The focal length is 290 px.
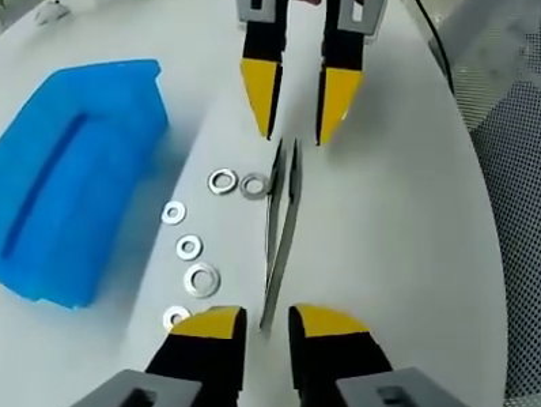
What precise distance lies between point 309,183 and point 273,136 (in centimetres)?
4.5

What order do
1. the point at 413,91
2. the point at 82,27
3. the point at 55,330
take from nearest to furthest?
the point at 55,330
the point at 413,91
the point at 82,27

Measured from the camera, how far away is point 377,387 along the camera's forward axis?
0.060 metres

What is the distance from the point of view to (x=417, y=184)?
0.174m

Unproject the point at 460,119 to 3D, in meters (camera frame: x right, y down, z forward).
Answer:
(0.167, -0.070, 0.205)

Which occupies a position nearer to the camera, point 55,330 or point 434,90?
point 55,330

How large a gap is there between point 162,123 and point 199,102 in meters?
0.038

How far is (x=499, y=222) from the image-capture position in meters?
0.188

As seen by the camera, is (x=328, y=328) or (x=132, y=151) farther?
(x=132, y=151)

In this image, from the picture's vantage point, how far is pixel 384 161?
0.184 meters

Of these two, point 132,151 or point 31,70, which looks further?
point 31,70

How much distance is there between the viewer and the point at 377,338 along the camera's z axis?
0.422ft

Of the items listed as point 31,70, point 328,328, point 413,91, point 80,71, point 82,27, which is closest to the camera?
point 328,328

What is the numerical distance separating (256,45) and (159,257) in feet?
0.427

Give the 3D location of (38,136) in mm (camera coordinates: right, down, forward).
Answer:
(-194, -50, 178)

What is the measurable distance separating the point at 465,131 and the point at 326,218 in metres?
0.152

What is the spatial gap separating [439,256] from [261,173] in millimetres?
123

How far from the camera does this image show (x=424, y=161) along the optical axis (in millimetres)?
183

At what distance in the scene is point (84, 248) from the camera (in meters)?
0.131

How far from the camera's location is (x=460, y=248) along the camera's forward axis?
0.149m

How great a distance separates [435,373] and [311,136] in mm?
172

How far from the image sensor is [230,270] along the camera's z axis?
0.151 metres

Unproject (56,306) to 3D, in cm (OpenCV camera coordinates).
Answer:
(-13.3, 6.9, 13.5)
